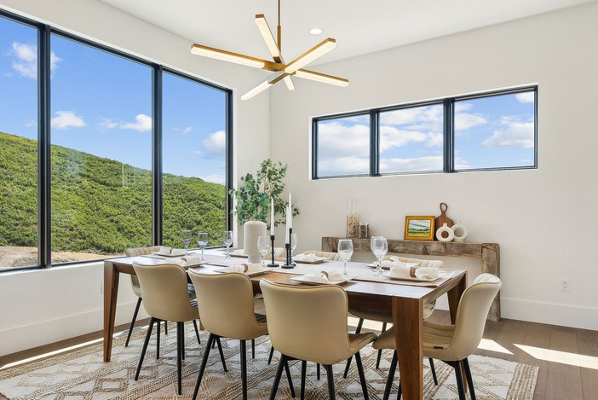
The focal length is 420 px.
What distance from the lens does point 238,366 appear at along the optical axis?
2933 mm

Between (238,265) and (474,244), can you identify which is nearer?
(238,265)

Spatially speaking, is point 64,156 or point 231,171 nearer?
point 64,156

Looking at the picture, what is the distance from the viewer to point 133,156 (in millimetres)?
4262

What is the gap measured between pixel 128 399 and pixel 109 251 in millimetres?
1951

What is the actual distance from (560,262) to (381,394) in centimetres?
267

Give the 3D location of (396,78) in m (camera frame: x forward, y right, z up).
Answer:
(5.10, 1.12, 1.40)

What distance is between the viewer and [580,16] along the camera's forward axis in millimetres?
4189

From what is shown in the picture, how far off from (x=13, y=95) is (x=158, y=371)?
2.48 metres

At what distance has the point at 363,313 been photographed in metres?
2.78

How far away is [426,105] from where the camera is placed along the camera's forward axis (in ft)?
16.5

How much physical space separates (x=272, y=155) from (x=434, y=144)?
2.18 m

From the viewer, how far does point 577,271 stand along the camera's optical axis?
13.6 ft

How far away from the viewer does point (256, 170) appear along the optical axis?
18.9 ft

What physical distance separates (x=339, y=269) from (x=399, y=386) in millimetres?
818

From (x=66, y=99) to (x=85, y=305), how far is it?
1857 mm

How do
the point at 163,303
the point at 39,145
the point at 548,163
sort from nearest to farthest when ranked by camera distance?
the point at 163,303, the point at 39,145, the point at 548,163

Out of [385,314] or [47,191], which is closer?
[385,314]

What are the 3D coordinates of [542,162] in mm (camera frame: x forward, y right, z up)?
(4313, 2340, 355)

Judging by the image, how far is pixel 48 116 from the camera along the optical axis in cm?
349

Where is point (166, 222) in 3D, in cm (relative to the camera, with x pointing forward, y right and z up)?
(458, -147, -25)

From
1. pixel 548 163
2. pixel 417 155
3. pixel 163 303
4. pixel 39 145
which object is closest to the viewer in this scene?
pixel 163 303

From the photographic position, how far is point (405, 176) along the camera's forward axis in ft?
16.4
